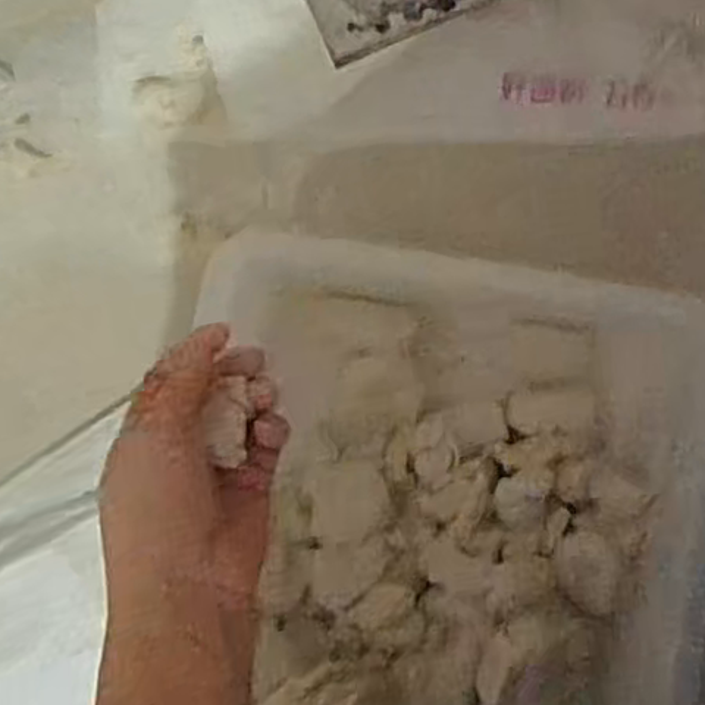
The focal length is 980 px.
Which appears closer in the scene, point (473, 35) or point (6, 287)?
point (473, 35)

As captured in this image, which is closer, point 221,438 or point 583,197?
point 221,438

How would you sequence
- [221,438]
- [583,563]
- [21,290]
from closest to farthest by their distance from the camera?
[221,438] → [583,563] → [21,290]

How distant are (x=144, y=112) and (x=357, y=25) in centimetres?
30.1

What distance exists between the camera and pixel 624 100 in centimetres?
68.7

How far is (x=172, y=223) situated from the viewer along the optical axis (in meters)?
0.720

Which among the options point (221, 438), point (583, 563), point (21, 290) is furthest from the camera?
point (21, 290)

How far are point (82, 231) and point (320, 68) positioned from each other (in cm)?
20.5

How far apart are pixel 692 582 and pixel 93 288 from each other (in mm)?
462

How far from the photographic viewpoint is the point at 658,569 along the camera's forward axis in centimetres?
63.3

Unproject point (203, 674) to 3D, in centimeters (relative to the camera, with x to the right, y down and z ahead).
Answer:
(-5.9, 13.3, 43.8)

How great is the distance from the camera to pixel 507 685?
26.05 inches

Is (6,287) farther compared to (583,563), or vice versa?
(6,287)

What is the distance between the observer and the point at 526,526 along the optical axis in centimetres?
66.7

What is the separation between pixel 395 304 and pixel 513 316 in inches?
3.28

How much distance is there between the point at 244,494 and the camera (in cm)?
47.1

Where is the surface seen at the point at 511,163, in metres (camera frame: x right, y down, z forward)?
(0.118, -0.140, 0.711)

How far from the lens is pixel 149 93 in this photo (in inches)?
27.42

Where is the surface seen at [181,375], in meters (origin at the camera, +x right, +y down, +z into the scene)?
(-0.075, 0.009, 0.464)

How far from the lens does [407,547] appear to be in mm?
681

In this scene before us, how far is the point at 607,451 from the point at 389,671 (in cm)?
20.3

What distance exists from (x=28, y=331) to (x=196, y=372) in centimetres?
32.6

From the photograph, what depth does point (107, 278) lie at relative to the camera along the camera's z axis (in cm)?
73.8
